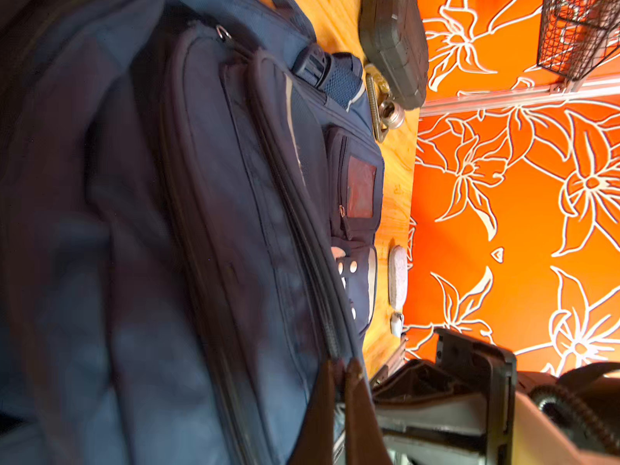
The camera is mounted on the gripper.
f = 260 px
In the comparison between the wall near (544, 241) and the zipper near (300, 225), the closer to the camera is the zipper.
In the comparison between the spot at pixel (228, 352) and the black case near (396, 49), the closer to the camera is the spot at pixel (228, 352).
In the comparison between the spot at pixel (419, 305) and the navy backpack near (152, 241), the closer to the camera is the navy backpack near (152, 241).
